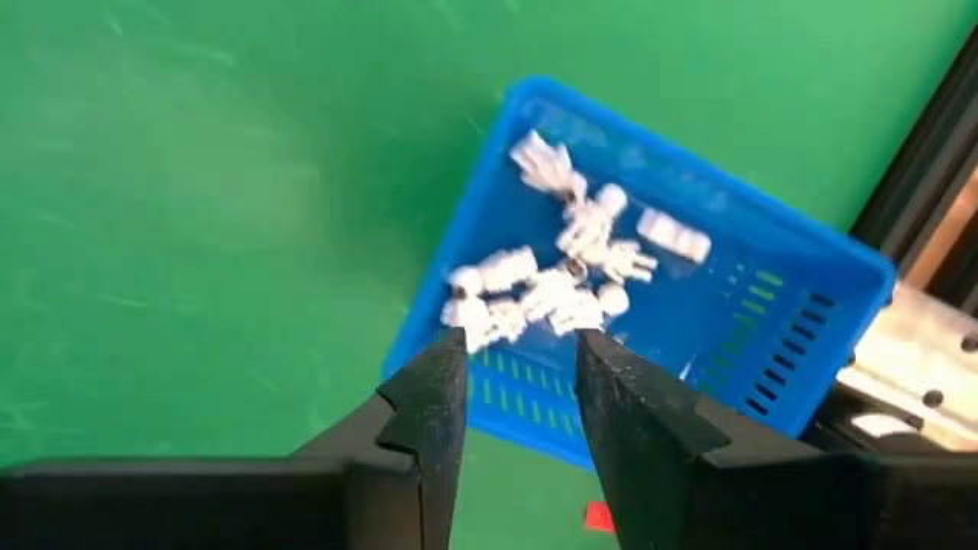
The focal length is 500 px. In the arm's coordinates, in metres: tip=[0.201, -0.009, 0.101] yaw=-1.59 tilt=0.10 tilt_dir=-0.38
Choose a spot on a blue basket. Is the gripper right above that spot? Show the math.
Blue basket: pixel (752, 320)
Going straight down, the gripper lands at: (507, 255)
Error right in the picture ≈ 0.109 m
Error up in the picture ≈ -0.031 m
Picture right, in the arm's axes = (cos(yaw), sin(yaw)) = (cos(-1.59), sin(-1.59)) = (-0.019, -1.000)
Picture up, in the arm's axes = (-sin(yaw), cos(yaw)) = (1.000, -0.019)
Move = error right × picture right + error up × picture up = 0.109 × (-0.019, -1.000) + (-0.031) × (1.000, -0.019) = (-0.033, -0.108) m
New position = tip + move = (0.201, -0.009) + (-0.033, -0.108) = (0.168, -0.117) m
Distance to move = √((-0.033)² + (-0.108)²) = 0.113 m
Lined up (within 0.02 m)? 0.113 ≥ 0.02, so no
